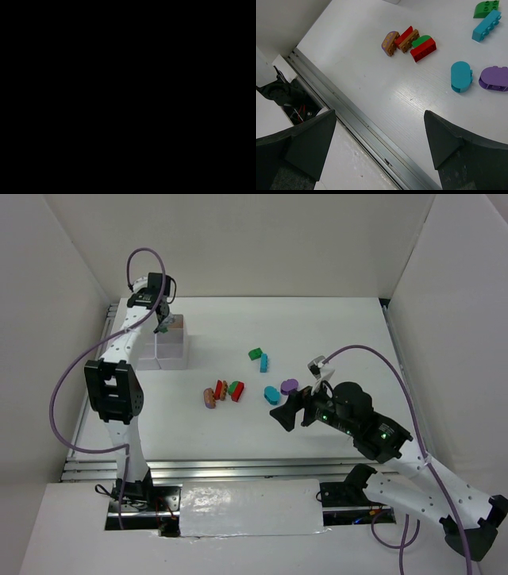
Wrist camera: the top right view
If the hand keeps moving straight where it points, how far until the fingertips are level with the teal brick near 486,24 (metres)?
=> 0.256 m in the pointing direction.
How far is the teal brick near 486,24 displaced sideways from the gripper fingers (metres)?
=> Should be 0.229 m to the right.
